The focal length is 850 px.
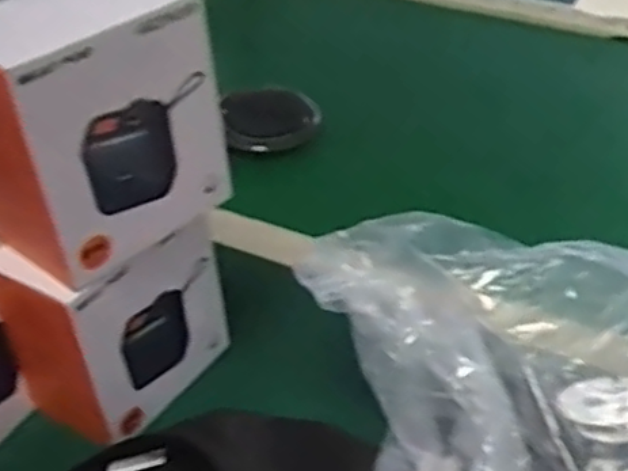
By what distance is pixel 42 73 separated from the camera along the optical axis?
0.334 meters

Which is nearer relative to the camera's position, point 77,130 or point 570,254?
point 77,130

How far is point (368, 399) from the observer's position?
0.551m

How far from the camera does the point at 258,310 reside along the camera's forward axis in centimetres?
52.2

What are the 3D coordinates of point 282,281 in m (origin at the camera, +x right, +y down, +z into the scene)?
(-0.019, 0.028, 0.526)

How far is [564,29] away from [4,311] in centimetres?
64.1

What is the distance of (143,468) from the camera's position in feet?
1.272

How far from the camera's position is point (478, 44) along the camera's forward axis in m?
0.884

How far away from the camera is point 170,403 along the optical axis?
0.487 metres

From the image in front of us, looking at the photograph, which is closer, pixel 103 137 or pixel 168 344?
pixel 103 137

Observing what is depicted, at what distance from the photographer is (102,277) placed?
0.403 meters

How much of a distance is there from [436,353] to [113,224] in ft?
0.520

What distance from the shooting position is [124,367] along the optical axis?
17.41 inches

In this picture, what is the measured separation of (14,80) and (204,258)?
16.2 cm

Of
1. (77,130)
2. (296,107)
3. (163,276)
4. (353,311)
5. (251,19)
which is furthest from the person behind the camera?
(251,19)

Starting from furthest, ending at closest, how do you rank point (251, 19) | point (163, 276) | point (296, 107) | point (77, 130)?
point (251, 19)
point (296, 107)
point (163, 276)
point (77, 130)

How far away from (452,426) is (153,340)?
167 mm

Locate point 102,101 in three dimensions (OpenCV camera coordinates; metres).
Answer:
(-0.088, -0.056, 0.362)

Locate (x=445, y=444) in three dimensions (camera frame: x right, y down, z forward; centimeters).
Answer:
(6.1, 9.7, 39.1)

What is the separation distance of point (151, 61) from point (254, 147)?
0.323 meters

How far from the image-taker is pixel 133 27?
361 millimetres

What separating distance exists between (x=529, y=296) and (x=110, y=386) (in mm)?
215

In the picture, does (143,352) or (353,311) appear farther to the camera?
(143,352)
